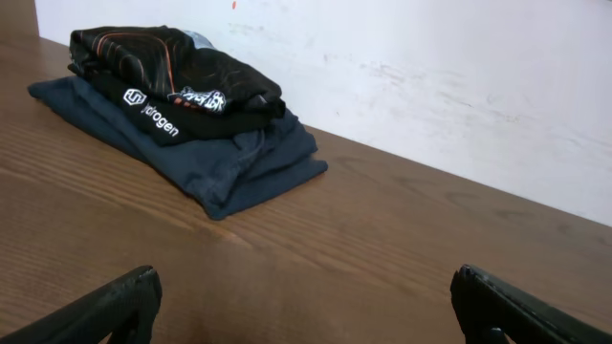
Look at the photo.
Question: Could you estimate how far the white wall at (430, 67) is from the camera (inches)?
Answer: 21.0 inches.

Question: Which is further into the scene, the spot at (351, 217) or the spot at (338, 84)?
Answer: The spot at (338, 84).

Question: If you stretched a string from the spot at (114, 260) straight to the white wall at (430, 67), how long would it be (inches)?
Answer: 20.9 inches.

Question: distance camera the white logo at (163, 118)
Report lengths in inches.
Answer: 12.9 inches.

